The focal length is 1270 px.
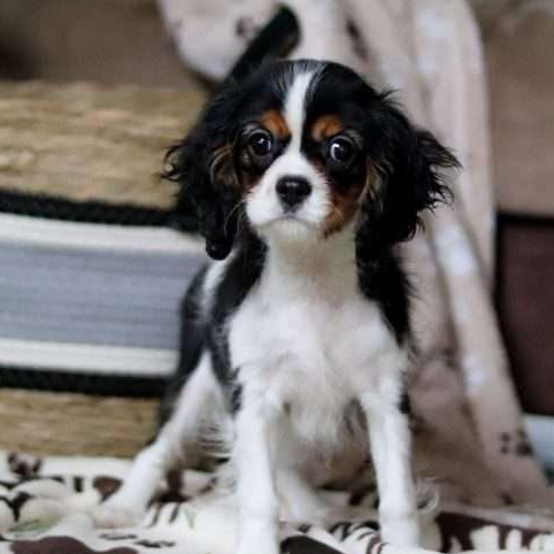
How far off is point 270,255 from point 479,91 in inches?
30.5

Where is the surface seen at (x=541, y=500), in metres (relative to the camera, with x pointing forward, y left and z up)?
(1.98, -0.41, -0.35)

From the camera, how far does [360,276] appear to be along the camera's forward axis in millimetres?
1558

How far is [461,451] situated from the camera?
204cm

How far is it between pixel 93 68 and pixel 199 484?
2.81ft

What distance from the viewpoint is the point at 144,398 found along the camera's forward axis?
2018 mm

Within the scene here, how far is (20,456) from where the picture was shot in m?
1.96

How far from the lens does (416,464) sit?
1.92 metres

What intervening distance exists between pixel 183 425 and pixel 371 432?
38 centimetres

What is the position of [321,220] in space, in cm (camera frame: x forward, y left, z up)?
(138, -5, 6)

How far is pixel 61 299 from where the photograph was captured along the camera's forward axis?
196 cm

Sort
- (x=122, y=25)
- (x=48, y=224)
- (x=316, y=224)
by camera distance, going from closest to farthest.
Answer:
(x=316, y=224) → (x=48, y=224) → (x=122, y=25)

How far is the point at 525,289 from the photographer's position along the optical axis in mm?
2237

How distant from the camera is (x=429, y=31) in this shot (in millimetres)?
2247

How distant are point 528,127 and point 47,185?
818 mm

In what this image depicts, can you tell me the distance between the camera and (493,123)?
7.16ft

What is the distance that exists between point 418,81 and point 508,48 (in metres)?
0.17

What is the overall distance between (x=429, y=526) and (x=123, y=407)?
22.6 inches

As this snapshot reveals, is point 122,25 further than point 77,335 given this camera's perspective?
Yes

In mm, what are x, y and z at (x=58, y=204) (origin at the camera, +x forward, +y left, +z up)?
(1948, 335, 112)

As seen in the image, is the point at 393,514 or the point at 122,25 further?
the point at 122,25

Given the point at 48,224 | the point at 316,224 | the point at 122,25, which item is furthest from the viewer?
the point at 122,25

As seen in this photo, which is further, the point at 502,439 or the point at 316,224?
the point at 502,439
